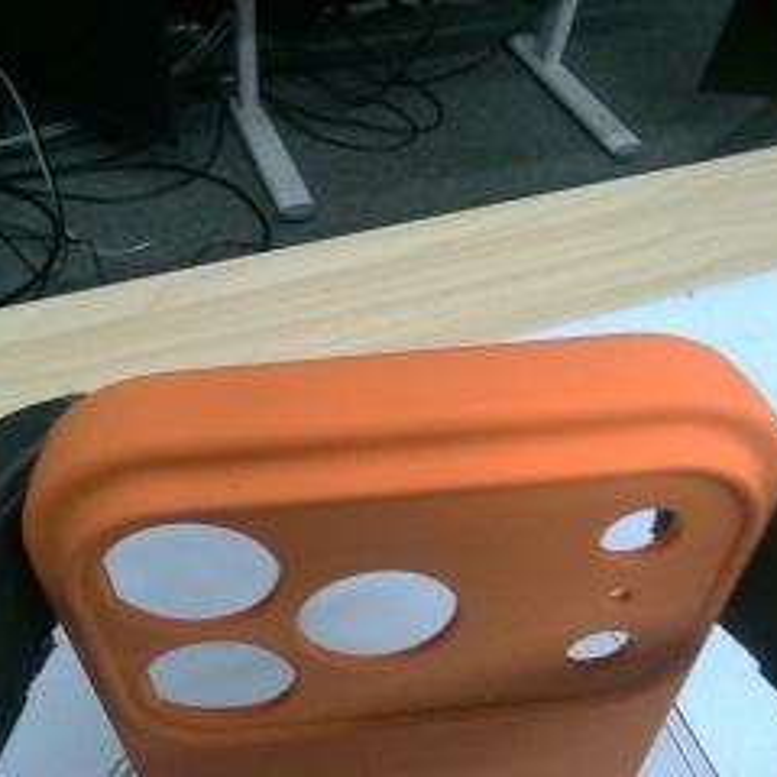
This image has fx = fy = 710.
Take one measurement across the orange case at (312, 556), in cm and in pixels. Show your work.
Real size ≈ 7.4 cm
Opposite edges: (33, 556), (746, 556)
Apparent size = 746 - 33 = 713 px
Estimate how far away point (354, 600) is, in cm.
20.9
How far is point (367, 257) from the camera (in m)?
0.331
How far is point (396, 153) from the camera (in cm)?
147.8
